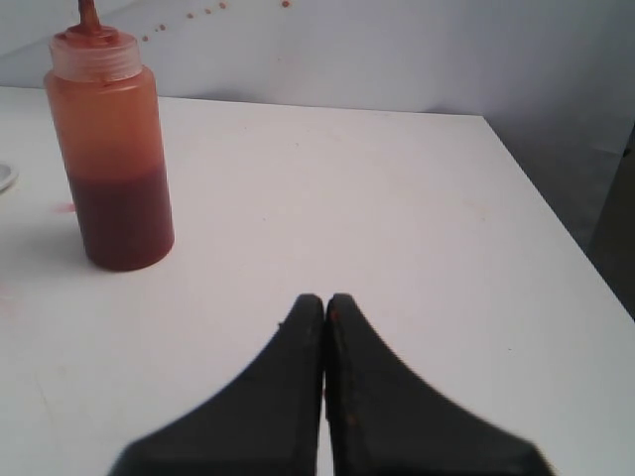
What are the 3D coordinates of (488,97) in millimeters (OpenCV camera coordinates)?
(245, -172, 704)

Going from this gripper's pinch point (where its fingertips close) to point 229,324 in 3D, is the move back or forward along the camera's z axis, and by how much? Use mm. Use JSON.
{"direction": "forward", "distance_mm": 229}

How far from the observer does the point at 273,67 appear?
27.01 inches

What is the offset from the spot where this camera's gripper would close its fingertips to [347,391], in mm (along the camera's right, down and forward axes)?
(3, -8, -46)

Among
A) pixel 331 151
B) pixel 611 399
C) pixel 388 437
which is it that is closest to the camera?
pixel 388 437

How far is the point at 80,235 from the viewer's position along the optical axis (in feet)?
1.39

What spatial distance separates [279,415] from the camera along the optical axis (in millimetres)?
65

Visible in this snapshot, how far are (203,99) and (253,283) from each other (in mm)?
406

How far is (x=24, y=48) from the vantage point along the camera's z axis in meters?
0.66

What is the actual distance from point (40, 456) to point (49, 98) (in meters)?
0.21

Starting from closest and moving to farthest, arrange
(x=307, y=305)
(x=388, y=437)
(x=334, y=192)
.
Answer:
(x=388, y=437) < (x=307, y=305) < (x=334, y=192)

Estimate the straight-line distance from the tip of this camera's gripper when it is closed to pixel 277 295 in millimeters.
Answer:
261

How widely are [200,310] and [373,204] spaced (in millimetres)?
216

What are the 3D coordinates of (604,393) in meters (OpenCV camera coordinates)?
(0.188, 0.114, 0.322)

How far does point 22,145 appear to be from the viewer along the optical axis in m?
0.56

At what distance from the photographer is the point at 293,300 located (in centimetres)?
37.4

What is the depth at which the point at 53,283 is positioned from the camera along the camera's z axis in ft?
1.22

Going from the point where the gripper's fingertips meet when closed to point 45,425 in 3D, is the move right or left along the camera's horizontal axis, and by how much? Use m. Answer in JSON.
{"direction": "left", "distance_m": 0.154}

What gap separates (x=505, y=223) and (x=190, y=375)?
13.16 inches

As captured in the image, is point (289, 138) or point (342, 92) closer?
point (289, 138)

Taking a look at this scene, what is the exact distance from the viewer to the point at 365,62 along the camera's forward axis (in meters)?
0.68

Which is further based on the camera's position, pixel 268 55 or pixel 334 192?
pixel 268 55

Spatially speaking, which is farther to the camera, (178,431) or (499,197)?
(499,197)

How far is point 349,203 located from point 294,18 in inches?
11.75

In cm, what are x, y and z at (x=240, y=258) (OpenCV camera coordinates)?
(-6.5, 3.4, 41.3)

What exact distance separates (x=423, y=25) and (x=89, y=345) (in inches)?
21.74

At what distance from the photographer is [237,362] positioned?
32.2 cm
